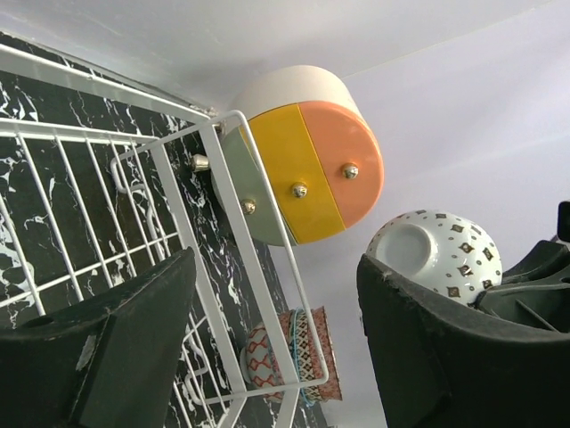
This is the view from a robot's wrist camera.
Where along the depth axis is the spot at (165, 20), counting from the camera?
A: 60.7 cm
B: 22.0 cm
C: 36.5 cm
D: 100.8 cm
=> C
Compare the depth of the spot at (549, 252) and the spot at (230, 268); which is closer to the camera?
A: the spot at (549, 252)
B: the spot at (230, 268)
=> A
Work out how far the spot at (104, 103) is from the camera's viewpoint.
A: 66.1 cm
B: 123.3 cm
C: 35.4 cm
D: 230.2 cm
=> C
how far apart the spot at (165, 20) and the spot at (475, 78)
A: 89.4 cm
B: 60.6 cm
=> B
From where the camera is, is the spot at (146, 49) the more distant one compared to the spot at (475, 78)?
A: No
B: Yes
=> A
Tell me the distance between the spot at (146, 49) and the spot at (104, 103).
A: 9.4 cm
B: 31.6 cm
C: 17.3 cm
=> A
